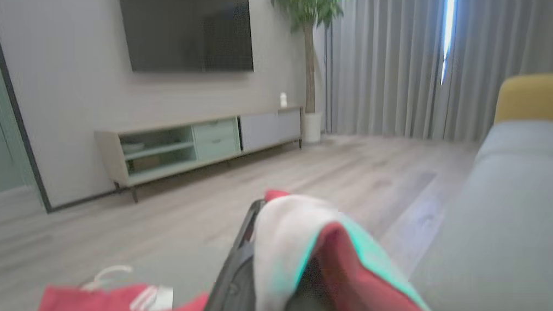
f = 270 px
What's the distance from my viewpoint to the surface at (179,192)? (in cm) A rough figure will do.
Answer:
197
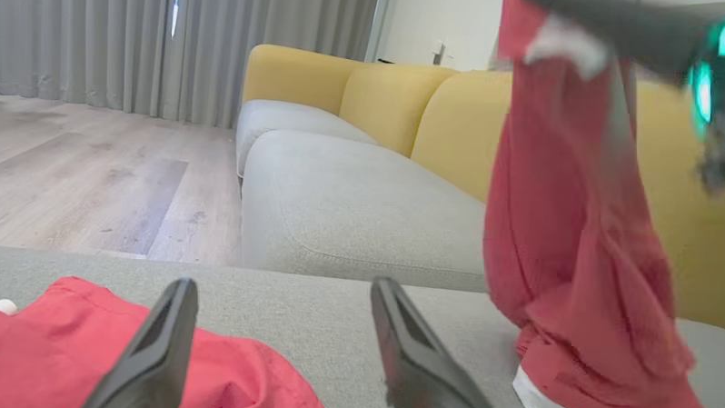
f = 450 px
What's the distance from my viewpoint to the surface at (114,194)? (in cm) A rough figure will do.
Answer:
155
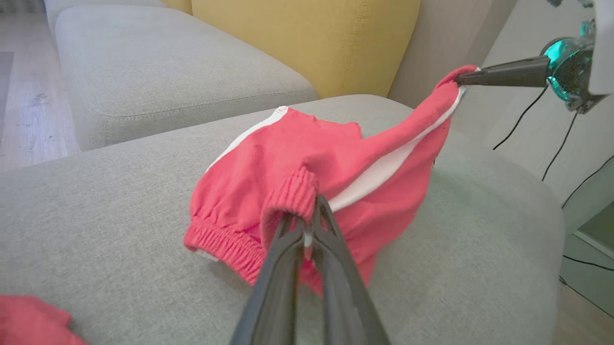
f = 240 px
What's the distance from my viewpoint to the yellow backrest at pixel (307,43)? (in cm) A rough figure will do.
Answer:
71
